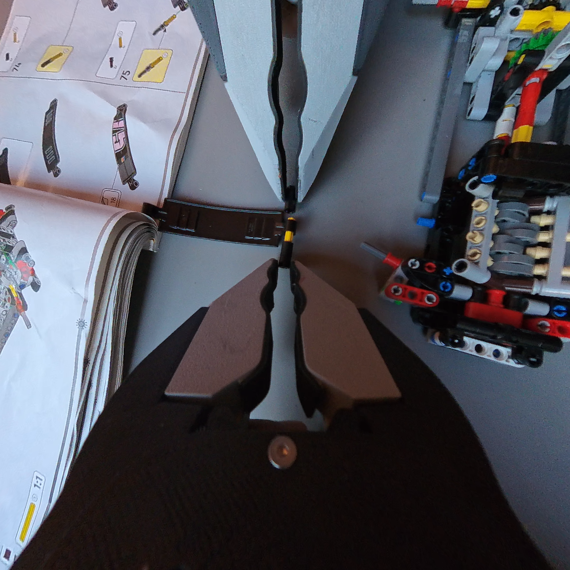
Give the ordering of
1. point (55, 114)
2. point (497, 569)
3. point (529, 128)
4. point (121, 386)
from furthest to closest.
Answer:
1. point (55, 114)
2. point (529, 128)
3. point (121, 386)
4. point (497, 569)

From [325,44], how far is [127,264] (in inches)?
6.03

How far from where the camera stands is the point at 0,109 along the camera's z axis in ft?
0.653

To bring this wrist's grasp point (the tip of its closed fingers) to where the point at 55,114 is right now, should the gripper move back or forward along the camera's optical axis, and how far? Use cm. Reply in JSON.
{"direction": "forward", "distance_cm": 3.8}

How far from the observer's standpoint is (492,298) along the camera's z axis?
0.115 metres

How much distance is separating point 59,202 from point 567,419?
12.23 inches

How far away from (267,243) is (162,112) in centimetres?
13.0

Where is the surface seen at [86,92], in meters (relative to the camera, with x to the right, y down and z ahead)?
(-0.156, -0.151, 0.188)

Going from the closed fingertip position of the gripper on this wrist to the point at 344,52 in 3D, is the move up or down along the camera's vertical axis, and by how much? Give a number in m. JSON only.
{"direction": "up", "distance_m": 0.085}

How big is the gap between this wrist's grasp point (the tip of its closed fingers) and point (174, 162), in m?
0.109

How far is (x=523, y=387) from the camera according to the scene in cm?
13.0

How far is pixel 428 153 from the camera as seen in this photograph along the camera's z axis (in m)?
0.152

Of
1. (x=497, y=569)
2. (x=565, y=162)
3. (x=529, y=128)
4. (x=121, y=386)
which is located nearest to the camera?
(x=497, y=569)

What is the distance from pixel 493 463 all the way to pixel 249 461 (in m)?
0.154

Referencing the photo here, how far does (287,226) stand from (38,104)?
23.4 centimetres

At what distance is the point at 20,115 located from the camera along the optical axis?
7.70 inches

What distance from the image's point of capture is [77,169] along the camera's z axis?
18.2 centimetres

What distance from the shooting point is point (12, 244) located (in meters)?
0.139

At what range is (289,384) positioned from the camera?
0.147 meters

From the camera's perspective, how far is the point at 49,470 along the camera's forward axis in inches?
5.85

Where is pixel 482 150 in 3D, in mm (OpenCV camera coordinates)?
(87, -59, 106)

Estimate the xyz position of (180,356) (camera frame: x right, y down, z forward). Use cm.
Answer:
(-3.3, 2.2, 7.5)

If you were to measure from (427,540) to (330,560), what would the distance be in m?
0.016

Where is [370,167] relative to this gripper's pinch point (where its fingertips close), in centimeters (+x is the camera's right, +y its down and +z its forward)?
(5.6, -6.2, 0.4)

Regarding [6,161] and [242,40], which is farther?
[6,161]

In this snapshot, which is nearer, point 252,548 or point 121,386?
point 252,548

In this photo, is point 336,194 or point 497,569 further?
point 336,194
